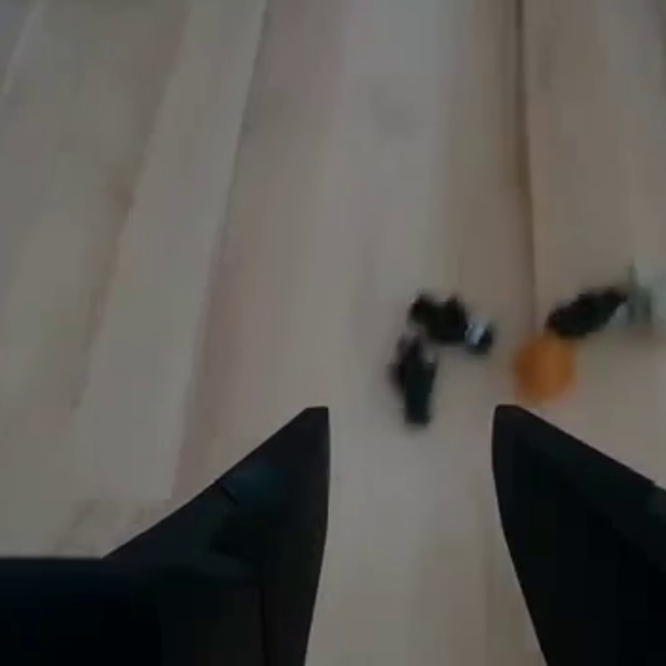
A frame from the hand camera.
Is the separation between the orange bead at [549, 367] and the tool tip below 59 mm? Nope
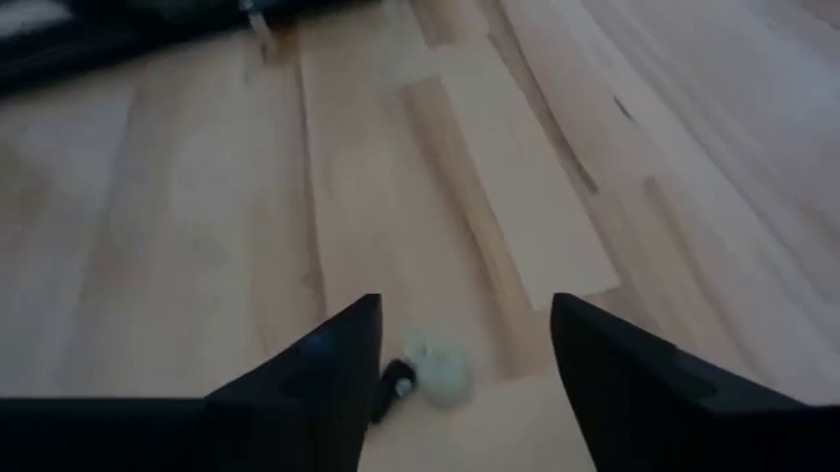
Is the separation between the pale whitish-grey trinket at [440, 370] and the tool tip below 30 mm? Nope
